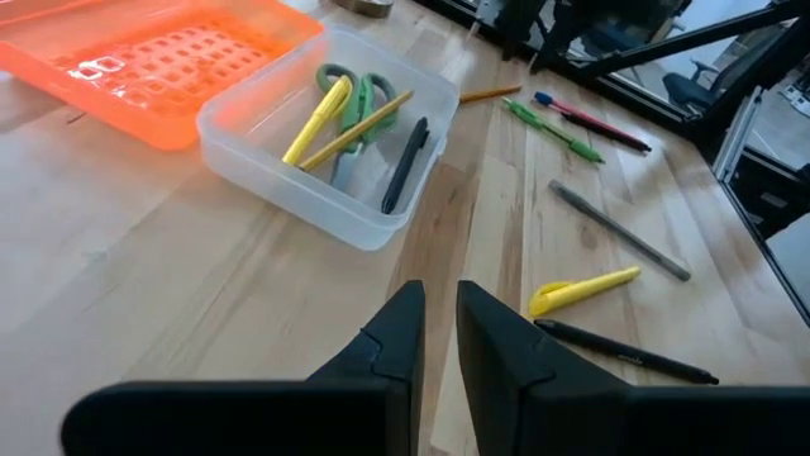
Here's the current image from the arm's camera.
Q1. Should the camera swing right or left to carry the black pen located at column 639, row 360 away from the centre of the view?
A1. Left.

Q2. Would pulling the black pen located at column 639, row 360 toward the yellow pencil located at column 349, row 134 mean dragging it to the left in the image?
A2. Yes.

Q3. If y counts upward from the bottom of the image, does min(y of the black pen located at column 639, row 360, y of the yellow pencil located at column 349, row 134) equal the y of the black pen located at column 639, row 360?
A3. Yes.

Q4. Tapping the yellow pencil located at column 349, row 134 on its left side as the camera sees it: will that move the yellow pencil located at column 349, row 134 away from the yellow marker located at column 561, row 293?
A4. No.

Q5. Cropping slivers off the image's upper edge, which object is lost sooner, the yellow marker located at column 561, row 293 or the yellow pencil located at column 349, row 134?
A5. The yellow pencil.

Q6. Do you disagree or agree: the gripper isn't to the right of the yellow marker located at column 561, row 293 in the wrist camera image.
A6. Agree.

